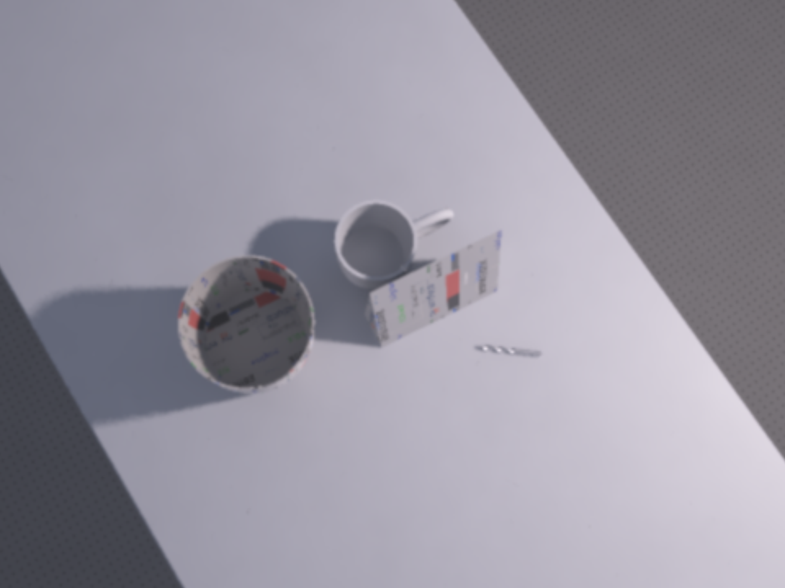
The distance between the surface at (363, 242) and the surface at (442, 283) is 4.0 inches.
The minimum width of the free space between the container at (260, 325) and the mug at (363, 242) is 1.7 inches.
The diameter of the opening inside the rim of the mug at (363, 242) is 2.6 inches.
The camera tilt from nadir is 11°.
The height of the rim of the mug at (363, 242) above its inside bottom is 2.3 inches.
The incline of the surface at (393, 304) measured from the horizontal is 72°.
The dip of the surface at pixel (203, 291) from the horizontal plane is 87°.
